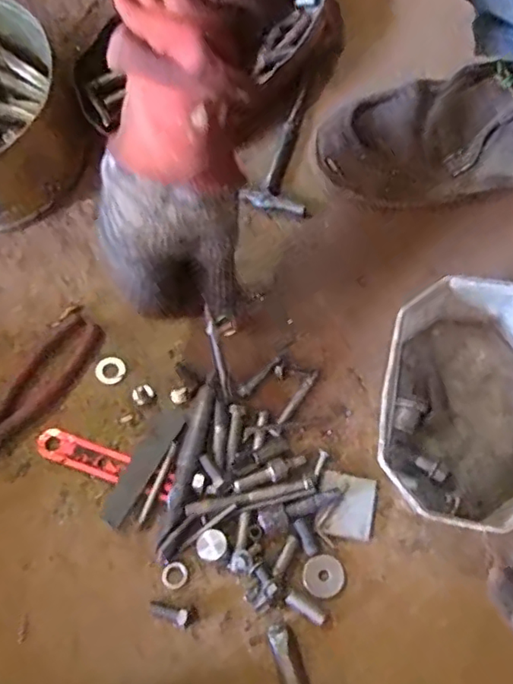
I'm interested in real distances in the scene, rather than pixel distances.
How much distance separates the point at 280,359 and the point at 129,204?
0.575ft

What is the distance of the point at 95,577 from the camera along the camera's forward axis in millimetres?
433

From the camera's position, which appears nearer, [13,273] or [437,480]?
[437,480]

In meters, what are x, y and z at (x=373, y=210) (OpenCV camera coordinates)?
(0.105, -0.115, 0.519)

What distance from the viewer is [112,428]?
463 mm

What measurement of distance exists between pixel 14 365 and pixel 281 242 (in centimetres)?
24.7

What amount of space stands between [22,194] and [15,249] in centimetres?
4.8

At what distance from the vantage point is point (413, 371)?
468 mm

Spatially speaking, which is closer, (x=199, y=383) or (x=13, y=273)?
(x=199, y=383)

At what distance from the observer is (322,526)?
428mm

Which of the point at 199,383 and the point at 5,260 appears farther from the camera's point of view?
the point at 5,260

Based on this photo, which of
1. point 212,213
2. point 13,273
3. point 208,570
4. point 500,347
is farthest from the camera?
point 13,273

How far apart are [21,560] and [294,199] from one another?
37.6 cm

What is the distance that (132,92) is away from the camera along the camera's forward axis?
0.361 m

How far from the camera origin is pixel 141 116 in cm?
36.1

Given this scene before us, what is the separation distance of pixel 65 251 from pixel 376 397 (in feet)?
0.971

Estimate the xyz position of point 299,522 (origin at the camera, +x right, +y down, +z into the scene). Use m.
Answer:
(0.032, 0.137, 0.425)

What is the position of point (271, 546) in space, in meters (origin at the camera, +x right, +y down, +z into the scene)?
(0.012, 0.156, 0.428)

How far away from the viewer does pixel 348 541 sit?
0.426 m

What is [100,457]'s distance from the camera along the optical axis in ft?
1.488

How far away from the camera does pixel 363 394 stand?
1.554ft

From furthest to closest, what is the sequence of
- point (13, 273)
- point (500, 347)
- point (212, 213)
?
point (13, 273) > point (500, 347) > point (212, 213)

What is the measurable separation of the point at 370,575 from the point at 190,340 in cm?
23.8
